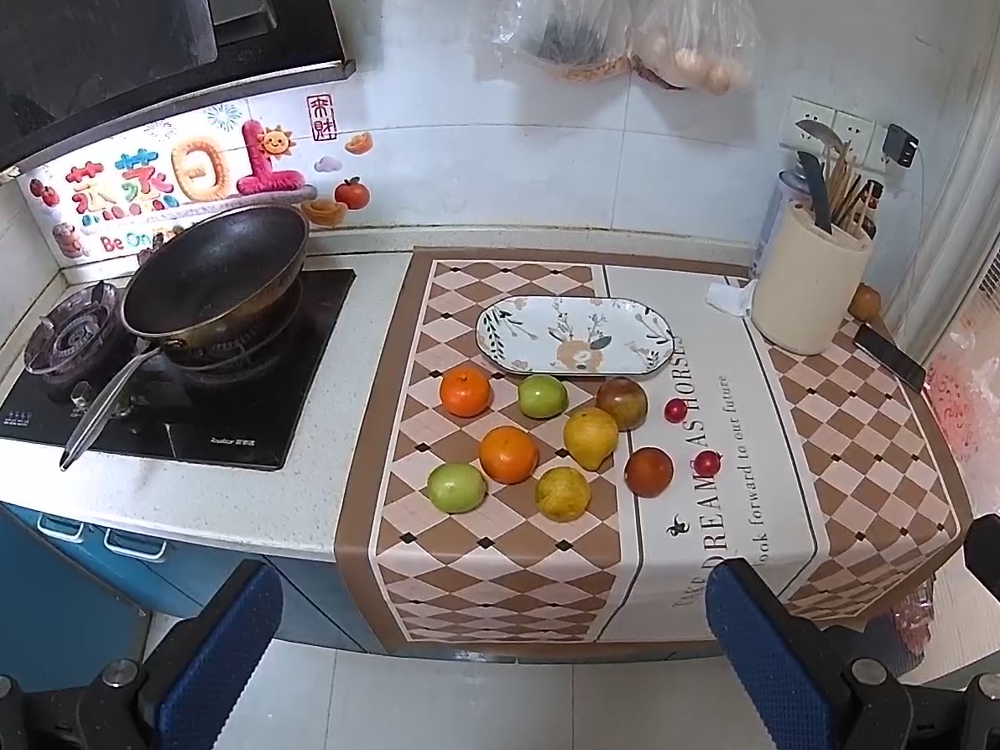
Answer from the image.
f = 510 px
farther from viewpoint the gas stove vs the checkered mat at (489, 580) - The gas stove
nearer to lens (the cream utensil holder / the black wok) - The cream utensil holder
the empty oval floral plate depth (from camera) - 0.72 metres
the empty oval floral plate real-world length - 0.28 metres
